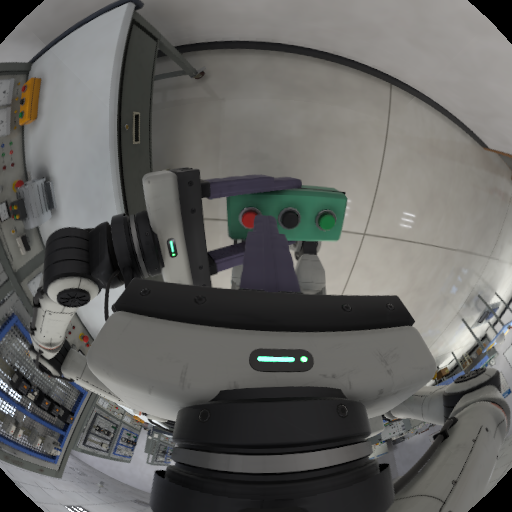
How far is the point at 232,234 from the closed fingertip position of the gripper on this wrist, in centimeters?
5.6

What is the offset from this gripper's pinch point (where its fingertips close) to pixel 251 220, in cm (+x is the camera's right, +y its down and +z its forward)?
(-1.4, -0.9, 1.9)

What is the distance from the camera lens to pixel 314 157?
41.65 inches

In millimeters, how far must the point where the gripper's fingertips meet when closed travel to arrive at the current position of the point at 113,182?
424

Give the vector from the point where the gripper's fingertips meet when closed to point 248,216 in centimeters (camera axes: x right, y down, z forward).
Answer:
(-1.7, -1.3, 1.6)

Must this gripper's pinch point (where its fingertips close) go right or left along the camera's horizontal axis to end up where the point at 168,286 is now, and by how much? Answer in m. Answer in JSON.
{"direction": "left", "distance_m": 0.045}

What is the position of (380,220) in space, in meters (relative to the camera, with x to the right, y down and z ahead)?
(0.904, -0.258, 1.245)

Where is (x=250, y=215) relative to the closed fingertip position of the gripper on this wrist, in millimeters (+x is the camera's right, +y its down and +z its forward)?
(-15, -14, 16)

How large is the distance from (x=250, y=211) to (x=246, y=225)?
0.055ft

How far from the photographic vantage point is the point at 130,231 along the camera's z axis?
0.472ft

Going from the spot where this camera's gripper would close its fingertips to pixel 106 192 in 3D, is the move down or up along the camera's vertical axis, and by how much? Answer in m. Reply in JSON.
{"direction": "up", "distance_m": 0.129}

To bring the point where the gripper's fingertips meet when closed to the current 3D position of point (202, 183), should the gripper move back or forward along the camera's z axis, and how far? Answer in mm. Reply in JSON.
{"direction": "back", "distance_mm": 39}

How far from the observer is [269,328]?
0.065m

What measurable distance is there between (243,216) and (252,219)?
0.42 inches

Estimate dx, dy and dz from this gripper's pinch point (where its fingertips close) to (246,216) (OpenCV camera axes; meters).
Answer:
(-0.019, -0.013, 0.016)

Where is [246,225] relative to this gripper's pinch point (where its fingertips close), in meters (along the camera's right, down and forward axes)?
(-0.019, -0.004, 0.022)

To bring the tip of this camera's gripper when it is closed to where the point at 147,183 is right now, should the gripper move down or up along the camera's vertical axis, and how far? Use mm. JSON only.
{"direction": "up", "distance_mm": 25}

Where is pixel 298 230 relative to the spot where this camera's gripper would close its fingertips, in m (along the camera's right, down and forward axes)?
(0.044, -0.001, 0.038)

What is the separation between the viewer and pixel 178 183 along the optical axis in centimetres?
14.6

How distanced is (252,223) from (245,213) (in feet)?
0.046
